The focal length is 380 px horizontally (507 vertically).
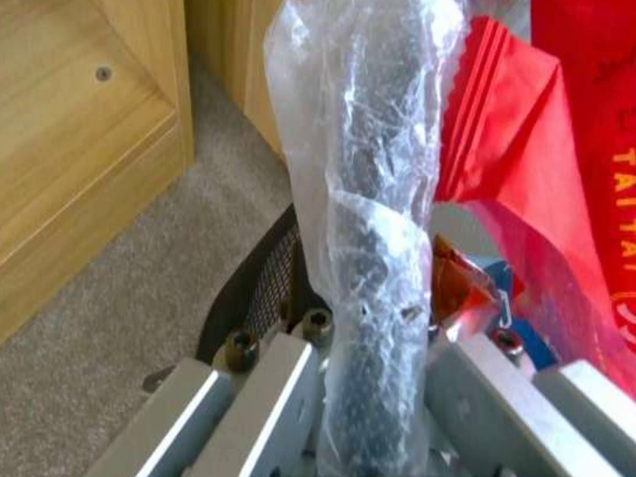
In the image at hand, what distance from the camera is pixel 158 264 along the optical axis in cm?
42.2

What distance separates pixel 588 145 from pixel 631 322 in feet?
0.147

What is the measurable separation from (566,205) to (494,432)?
7.2cm

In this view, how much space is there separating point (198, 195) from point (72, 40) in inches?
6.87

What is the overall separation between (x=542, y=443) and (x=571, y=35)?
100 millimetres

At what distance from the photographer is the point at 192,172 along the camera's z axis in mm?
465

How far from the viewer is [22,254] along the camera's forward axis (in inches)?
12.39

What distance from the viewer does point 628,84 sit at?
0.364 ft

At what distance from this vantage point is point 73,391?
0.364 meters

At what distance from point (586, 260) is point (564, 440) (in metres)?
0.074

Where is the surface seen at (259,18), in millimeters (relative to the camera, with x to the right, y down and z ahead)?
(-60, -169, 381)

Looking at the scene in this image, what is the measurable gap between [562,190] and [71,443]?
42.0 centimetres

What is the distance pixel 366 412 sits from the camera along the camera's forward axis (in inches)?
3.57

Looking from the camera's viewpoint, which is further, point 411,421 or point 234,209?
point 234,209

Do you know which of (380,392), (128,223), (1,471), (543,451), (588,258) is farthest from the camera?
(128,223)

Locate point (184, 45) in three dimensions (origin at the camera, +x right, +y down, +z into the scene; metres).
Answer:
(-0.118, -0.129, 0.329)

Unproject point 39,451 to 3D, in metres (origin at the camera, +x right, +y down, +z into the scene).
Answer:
(-0.260, 0.149, 0.343)

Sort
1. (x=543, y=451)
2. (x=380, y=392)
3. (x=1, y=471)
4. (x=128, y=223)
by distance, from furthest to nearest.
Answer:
(x=128, y=223) > (x=1, y=471) > (x=380, y=392) > (x=543, y=451)

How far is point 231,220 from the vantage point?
18.07 inches

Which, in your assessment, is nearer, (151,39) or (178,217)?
(151,39)

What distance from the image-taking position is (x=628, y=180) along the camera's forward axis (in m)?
0.115

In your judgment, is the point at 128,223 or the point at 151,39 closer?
the point at 151,39

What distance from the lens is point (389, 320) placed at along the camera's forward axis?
0.304 ft
